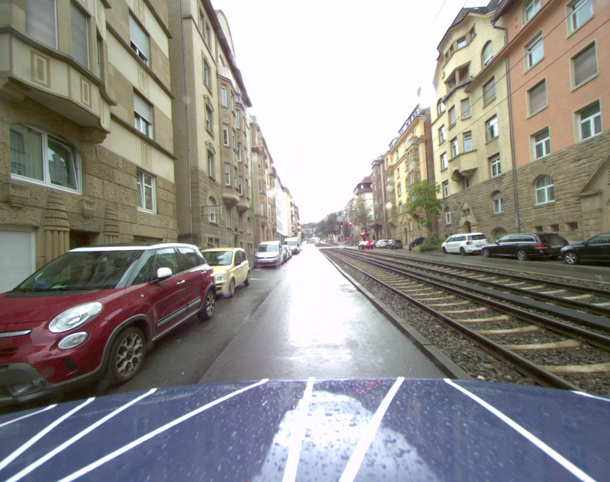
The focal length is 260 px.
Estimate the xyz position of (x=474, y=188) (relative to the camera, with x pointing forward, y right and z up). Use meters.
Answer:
(25.53, 16.64, 5.15)

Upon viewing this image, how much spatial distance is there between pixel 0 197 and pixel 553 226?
26.1 m

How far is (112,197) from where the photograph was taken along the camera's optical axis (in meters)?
9.40

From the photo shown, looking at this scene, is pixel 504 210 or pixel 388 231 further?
pixel 388 231

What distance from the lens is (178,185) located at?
16.7m

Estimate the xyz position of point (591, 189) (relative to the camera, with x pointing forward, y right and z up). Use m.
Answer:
(14.58, 16.29, 2.92)

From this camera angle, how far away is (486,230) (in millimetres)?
23917

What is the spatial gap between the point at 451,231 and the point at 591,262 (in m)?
20.1

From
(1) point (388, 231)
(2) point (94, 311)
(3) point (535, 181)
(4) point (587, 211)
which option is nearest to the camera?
(2) point (94, 311)

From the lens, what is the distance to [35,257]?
6.76m

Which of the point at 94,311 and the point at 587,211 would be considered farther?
the point at 587,211

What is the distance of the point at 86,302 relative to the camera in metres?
3.19

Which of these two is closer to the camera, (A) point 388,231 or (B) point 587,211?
(B) point 587,211

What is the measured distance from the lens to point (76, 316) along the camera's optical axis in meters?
2.83

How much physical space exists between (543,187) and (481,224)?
21.9 ft

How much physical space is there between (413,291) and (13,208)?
1086 centimetres

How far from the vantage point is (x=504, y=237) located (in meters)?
22.5

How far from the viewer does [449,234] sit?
3066 centimetres

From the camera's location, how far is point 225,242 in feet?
68.4

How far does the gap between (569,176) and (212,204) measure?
23.3 meters

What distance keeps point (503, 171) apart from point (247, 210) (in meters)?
22.9

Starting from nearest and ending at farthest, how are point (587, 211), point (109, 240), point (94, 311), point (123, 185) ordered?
point (94, 311), point (109, 240), point (123, 185), point (587, 211)

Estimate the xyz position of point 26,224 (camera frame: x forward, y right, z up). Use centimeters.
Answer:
(654, -667, 40)
